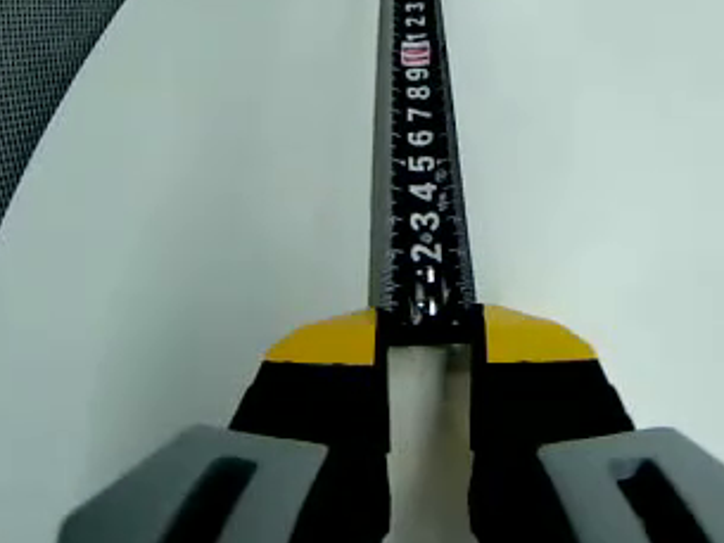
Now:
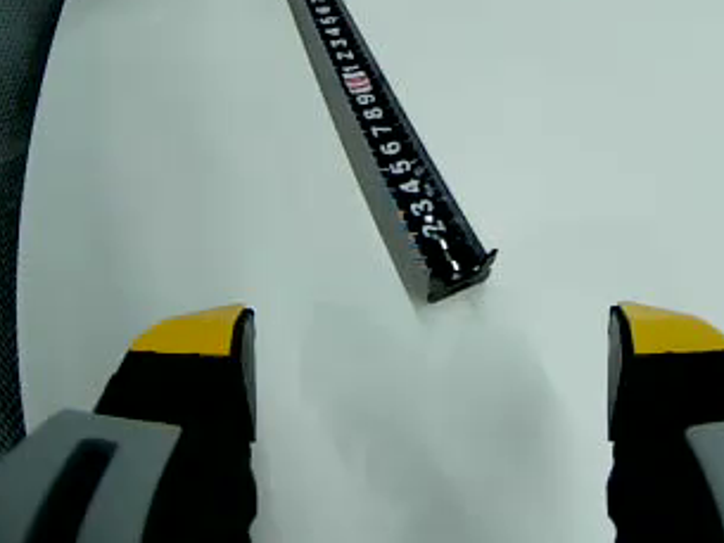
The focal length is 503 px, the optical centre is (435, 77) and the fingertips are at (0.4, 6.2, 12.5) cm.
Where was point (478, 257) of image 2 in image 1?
[463, 308]
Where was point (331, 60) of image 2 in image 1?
[395, 25]
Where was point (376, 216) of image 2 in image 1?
[373, 212]
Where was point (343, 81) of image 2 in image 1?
[398, 50]
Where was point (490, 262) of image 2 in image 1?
[475, 316]
